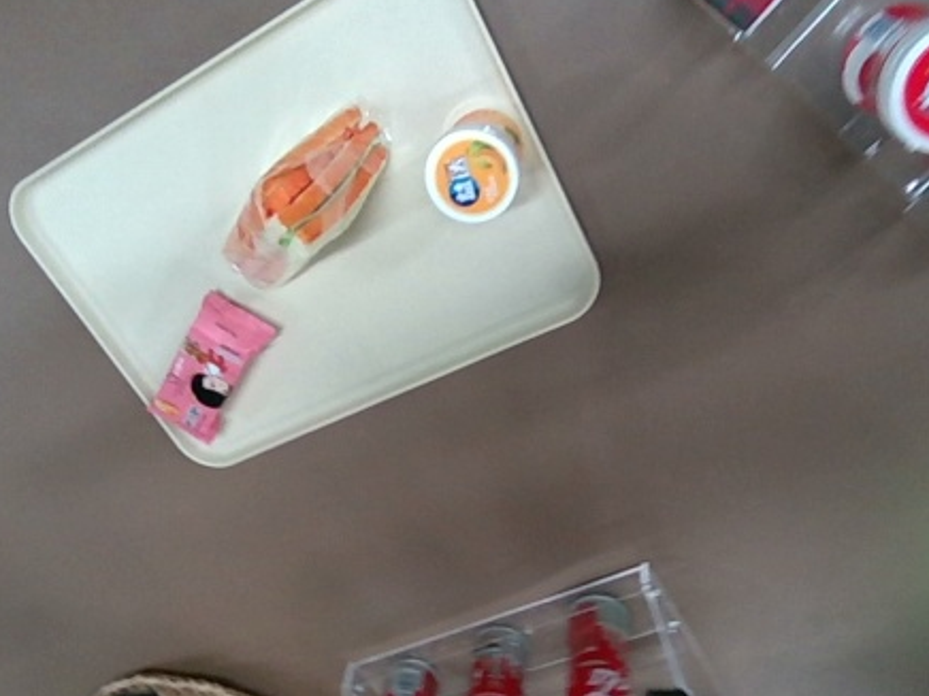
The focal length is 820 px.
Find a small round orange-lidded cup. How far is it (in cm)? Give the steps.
Location: (480, 167)
Endpoints: (427, 164), (520, 164)
Size in pixels = 520 − 427 = 93 px
Actual size ≈ 5.4 cm
Depth = focal length × actual size / size in pixels = 820 × 5.4 / 93 = 47.6 cm
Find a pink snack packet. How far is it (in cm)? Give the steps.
Location: (214, 362)
Endpoints: (181, 351), (238, 384)
Size in pixels = √((238 − 181)² + (384 − 351)²) = 66 px
Actual size ≈ 4.9 cm
Depth = focal length × actual size / size in pixels = 820 × 4.9 / 66 = 60.9 cm
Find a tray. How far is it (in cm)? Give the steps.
Location: (133, 201)
Endpoints: (211, 60), (417, 386)
Size in pixels = √((417 − 211)² + (386 − 60)²) = 386 px
Actual size ≈ 26.9 cm
Depth = focal length × actual size / size in pixels = 820 × 26.9 / 386 = 57.1 cm
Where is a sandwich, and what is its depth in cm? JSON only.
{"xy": [303, 192], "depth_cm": 48.1}
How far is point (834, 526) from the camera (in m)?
0.660
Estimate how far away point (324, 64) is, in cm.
53.3
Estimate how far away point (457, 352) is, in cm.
62.4
